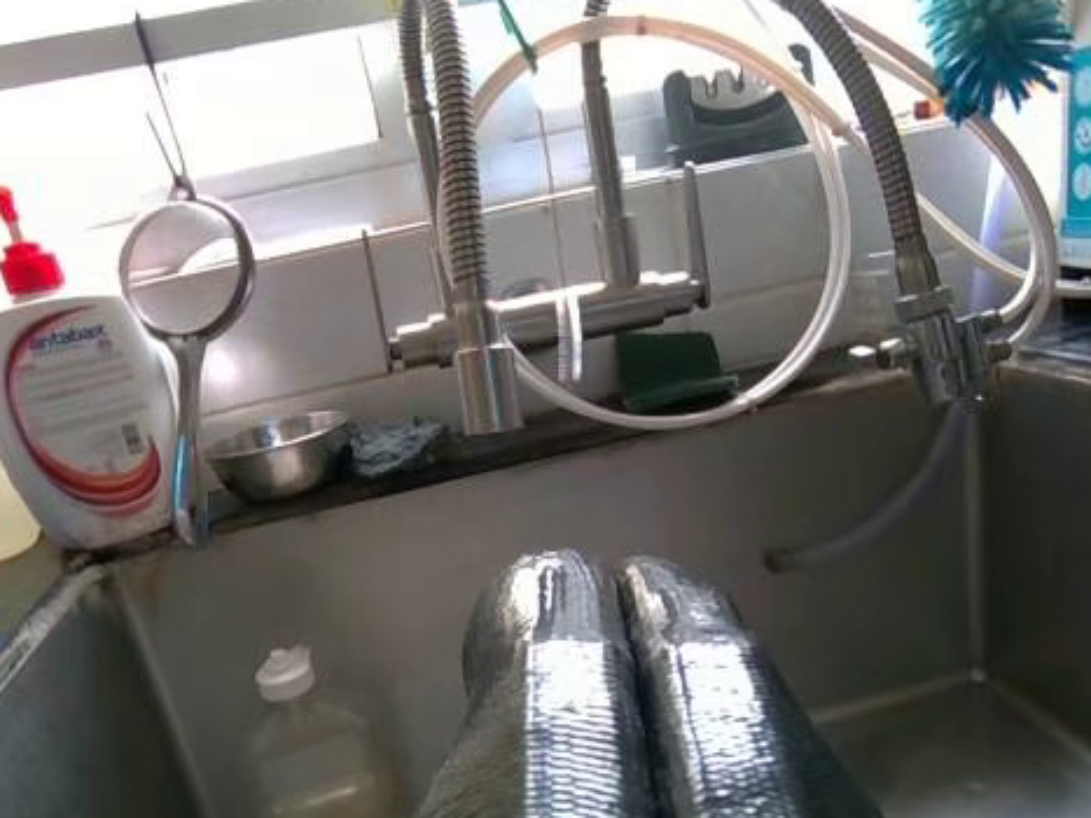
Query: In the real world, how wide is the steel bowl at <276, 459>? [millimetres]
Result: 75 mm
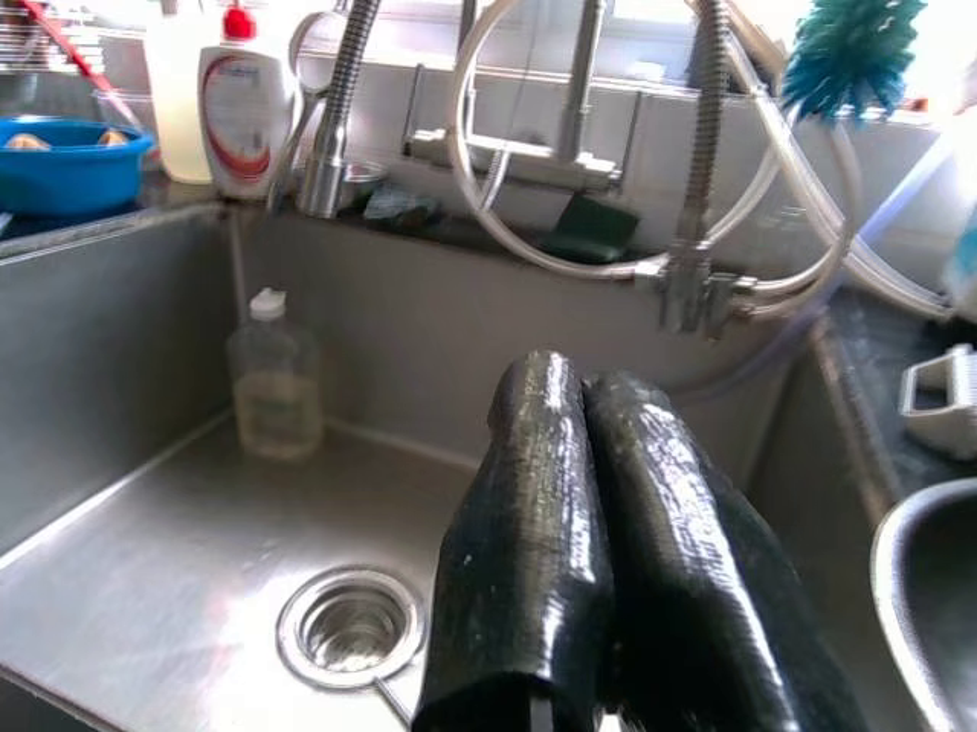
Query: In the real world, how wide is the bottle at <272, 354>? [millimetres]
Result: 79 mm
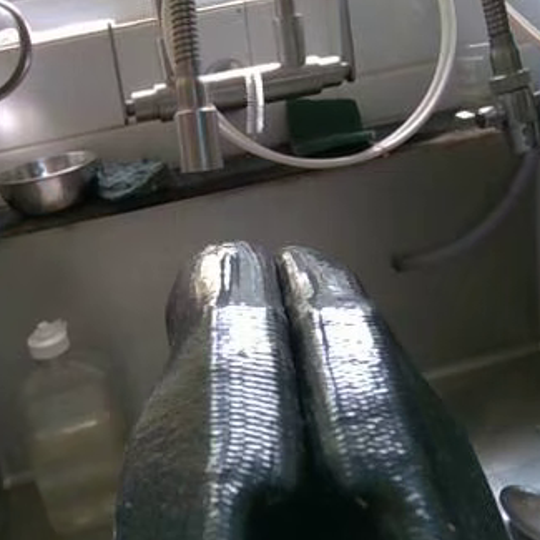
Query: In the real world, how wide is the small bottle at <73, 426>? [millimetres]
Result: 70 mm
